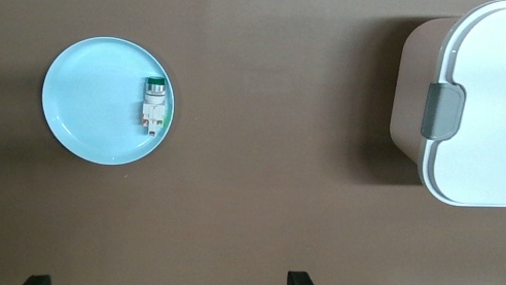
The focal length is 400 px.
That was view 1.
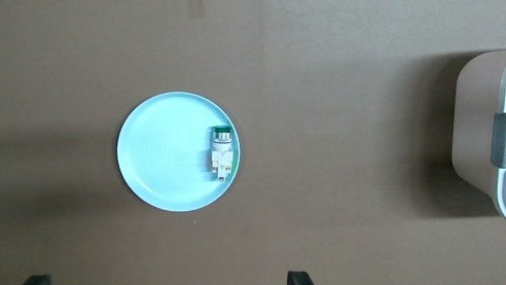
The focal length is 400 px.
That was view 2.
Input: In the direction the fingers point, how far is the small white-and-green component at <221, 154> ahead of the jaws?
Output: 0.420 metres.
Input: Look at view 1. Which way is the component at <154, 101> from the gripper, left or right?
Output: Left.
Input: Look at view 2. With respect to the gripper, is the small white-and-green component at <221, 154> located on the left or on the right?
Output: Right.
